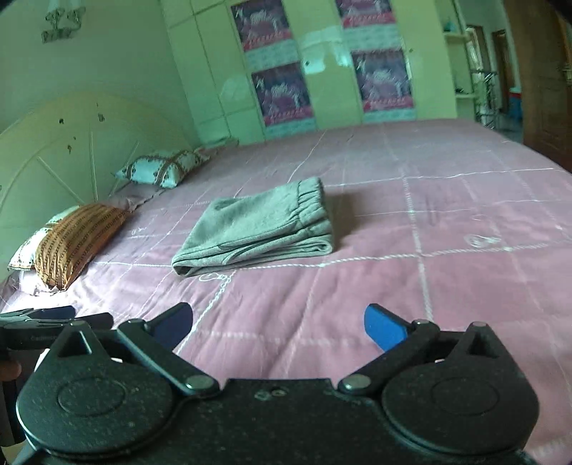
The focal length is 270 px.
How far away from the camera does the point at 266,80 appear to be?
1734mm

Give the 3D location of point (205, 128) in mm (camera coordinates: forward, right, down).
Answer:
(2062, -640, -992)

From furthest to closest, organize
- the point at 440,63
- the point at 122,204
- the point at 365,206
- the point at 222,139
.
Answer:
the point at 222,139
the point at 440,63
the point at 122,204
the point at 365,206

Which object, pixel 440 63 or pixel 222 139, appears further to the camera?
pixel 222 139

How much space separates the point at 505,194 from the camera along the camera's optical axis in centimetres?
41.0

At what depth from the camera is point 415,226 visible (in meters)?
0.426

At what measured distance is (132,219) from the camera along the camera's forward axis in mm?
899

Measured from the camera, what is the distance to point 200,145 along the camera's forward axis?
83.26 inches

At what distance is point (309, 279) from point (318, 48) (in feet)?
6.051

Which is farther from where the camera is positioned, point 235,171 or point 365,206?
point 235,171

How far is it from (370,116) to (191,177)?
4.457 feet

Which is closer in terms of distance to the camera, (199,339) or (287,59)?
(199,339)

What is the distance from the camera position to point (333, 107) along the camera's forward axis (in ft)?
5.738

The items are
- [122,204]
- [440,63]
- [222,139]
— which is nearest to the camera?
[122,204]

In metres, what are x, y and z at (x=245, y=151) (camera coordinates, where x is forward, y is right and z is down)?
(1.348, -0.186, -0.496)

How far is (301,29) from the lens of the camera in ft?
4.752

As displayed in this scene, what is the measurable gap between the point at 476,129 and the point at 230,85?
1.746m

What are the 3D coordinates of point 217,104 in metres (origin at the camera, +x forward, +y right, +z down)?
(1.924, -0.513, -1.142)

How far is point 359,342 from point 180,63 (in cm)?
239.3

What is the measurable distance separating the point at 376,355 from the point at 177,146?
1989 mm

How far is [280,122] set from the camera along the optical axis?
6.271 ft

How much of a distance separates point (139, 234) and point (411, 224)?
75.3 centimetres

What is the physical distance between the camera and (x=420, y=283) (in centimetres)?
31.1
